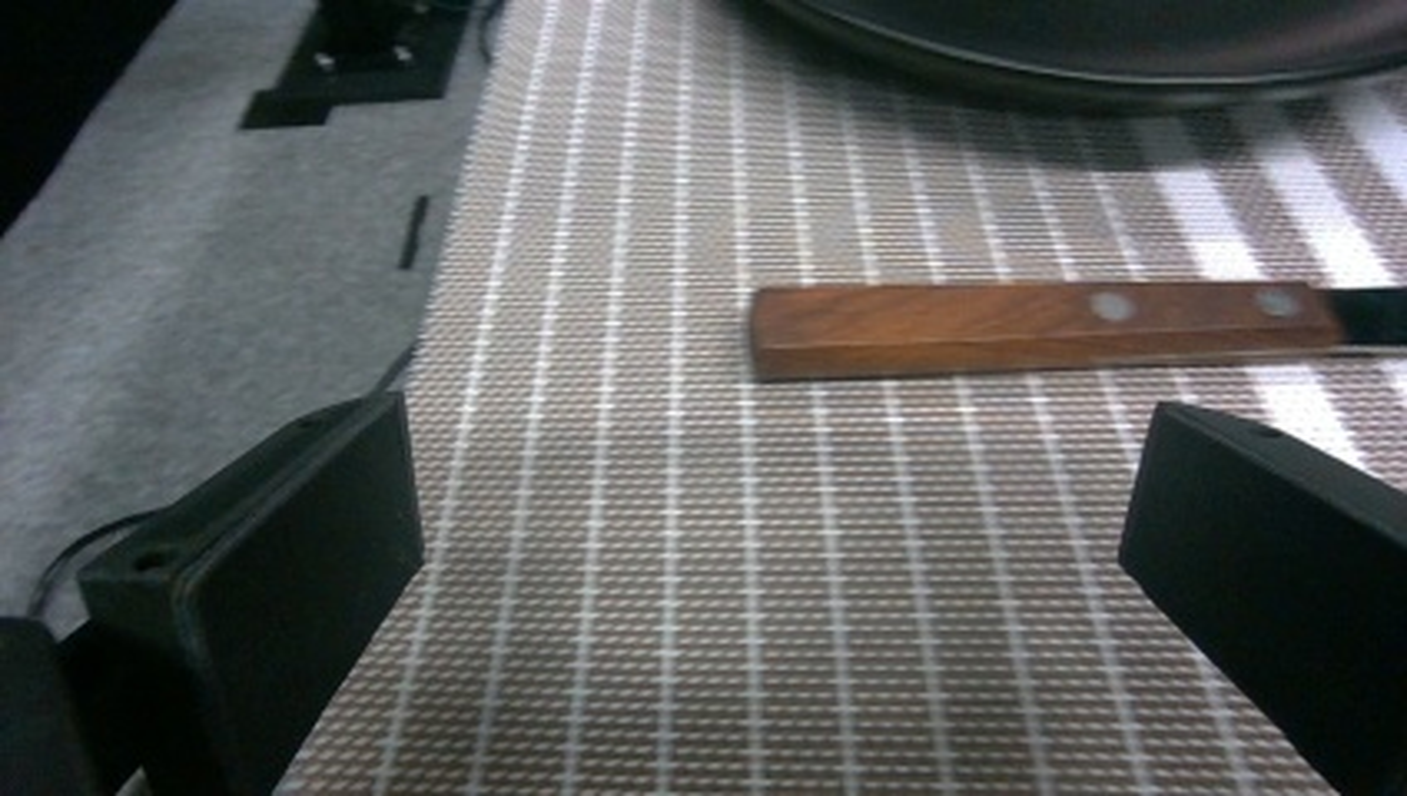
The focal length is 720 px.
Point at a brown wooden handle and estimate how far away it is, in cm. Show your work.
Pixel: (834, 333)
Opposite edges: (751, 332), (1335, 324)
Span in the image = sqrt((1335 - 751)**2 + (332 - 324)**2) = 584 px
True span ~ 10.0 cm
Distance = focal length * true span / span in the image = 720 * 10.0 / 584 = 12.3 cm
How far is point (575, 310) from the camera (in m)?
0.147
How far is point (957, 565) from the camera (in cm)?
11.4
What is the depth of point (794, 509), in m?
0.121
